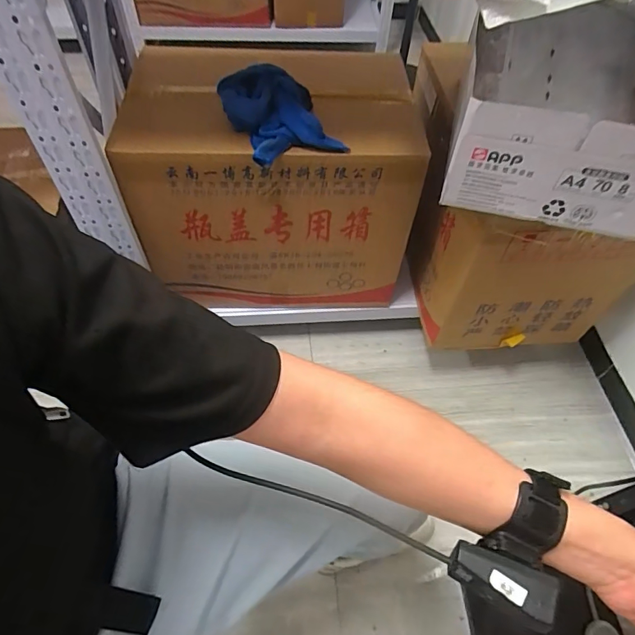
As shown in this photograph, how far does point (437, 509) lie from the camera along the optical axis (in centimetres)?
33.7

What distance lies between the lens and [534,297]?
3.141 ft

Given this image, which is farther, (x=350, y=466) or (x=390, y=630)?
(x=390, y=630)

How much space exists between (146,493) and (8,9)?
2.085ft

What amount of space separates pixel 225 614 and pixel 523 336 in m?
0.89

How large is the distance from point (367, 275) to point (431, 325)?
195 millimetres

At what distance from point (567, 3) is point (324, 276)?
2.229ft

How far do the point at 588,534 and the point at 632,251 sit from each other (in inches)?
27.43

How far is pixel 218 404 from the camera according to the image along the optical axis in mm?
286

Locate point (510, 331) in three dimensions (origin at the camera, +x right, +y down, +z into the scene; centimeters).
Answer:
(46.0, 3.3, 106.9)

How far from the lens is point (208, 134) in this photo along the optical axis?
82.5 centimetres

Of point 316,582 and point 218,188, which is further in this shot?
point 316,582

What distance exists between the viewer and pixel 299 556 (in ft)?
1.65

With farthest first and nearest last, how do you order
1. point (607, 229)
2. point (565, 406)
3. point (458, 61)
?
point (565, 406) > point (458, 61) > point (607, 229)

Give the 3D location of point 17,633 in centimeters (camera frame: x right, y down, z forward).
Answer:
(-24.5, 25.8, 36.6)

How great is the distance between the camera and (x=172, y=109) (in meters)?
0.86

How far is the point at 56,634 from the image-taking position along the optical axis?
375 millimetres

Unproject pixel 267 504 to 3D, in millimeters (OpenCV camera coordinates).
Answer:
(-56, 209, 501)

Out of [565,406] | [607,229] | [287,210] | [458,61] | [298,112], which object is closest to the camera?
[607,229]

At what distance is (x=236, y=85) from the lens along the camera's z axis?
0.79 m

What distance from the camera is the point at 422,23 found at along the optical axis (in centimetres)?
239.2

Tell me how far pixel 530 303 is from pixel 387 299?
1.104ft

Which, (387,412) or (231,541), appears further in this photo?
(231,541)
